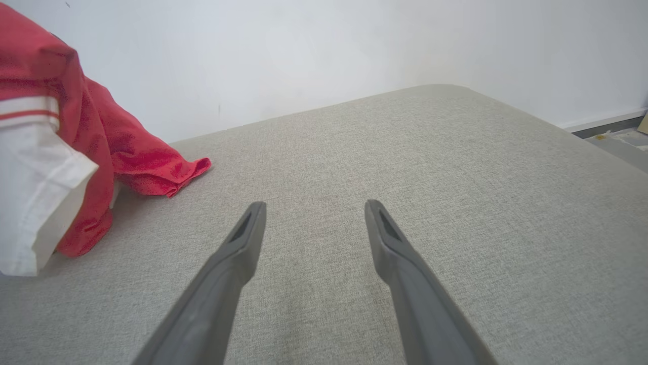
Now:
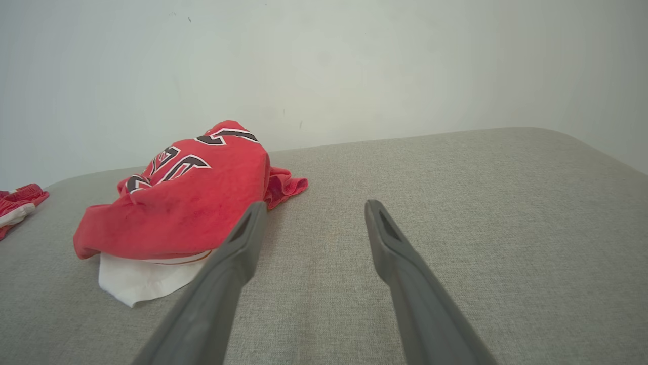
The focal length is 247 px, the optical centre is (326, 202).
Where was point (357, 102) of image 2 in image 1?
[273, 78]
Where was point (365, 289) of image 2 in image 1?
[260, 253]
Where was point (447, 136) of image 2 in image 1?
[358, 102]
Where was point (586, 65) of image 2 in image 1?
[482, 22]
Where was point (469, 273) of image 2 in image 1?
[357, 220]
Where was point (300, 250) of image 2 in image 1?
[198, 229]
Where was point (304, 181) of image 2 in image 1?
[206, 161]
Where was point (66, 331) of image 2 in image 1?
out of view
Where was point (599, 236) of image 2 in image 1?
[475, 170]
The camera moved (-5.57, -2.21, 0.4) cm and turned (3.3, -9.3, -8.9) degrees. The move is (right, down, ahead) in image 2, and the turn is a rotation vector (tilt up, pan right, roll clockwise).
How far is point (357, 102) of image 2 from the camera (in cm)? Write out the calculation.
Match in image 1: (273, 78)
Lens distortion: small
With the camera's turn undone = (273, 78) rotated by (-3.3, 9.3, 8.9) degrees = (332, 94)
Disparity in x = 332 - 357 = -25 px
Pixels from centre = 332 - 326 = 6 px
Depth = (focal length * move right - pixels from centre * move ahead) / disparity = (247 * (-5.57) - 6 * 0.4) / (-25) = (-1375.79 - 2.4) / (-25) = -1378.19 / (-25) = 55.1 cm
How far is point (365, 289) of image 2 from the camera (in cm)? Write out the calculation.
Match in image 1: (260, 253)
Lens distortion: small
With the camera's turn undone = (260, 253) rotated by (-3.3, 9.3, 8.9) degrees = (293, 259)
Disparity in x = 293 - 365 = -72 px
Pixels from centre = 293 - 326 = -33 px
Depth = (focal length * move right - pixels from centre * move ahead) / disparity = (247 * (-5.57) - (-33) * 0.4) / (-72) = (-1375.79 - (-13.2)) / (-72) = -1362.59 / (-72) = 18.9 cm
